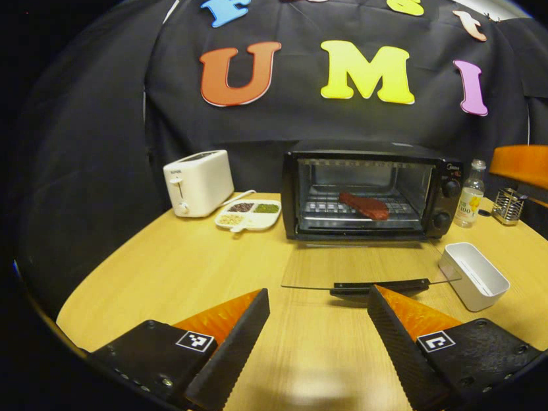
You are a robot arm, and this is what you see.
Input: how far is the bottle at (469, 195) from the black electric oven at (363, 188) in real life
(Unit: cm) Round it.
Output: 28 cm
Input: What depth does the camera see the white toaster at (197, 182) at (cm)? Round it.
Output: 49 cm
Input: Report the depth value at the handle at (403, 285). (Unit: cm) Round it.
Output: 21 cm
